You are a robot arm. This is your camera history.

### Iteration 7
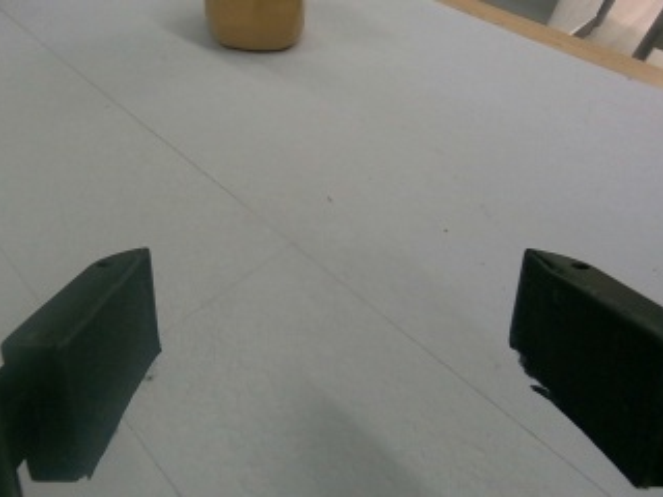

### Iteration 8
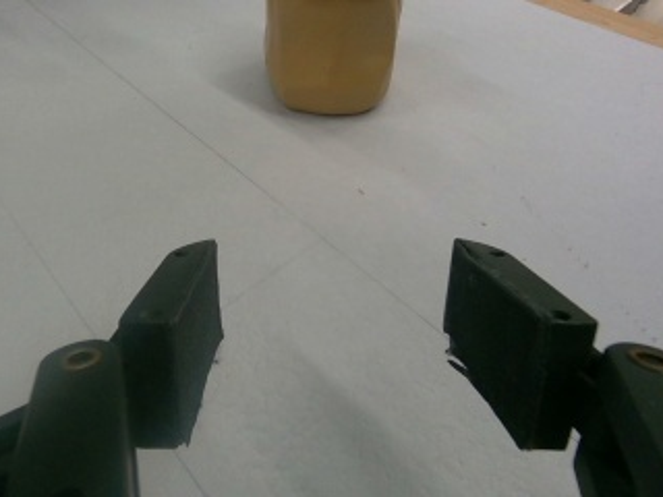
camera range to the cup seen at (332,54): 220 mm.
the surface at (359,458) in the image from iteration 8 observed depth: 136 mm.
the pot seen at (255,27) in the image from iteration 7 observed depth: 293 mm.
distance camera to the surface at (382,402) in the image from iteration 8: 148 mm.
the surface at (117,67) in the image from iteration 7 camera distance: 275 mm.
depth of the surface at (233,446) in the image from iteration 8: 134 mm.
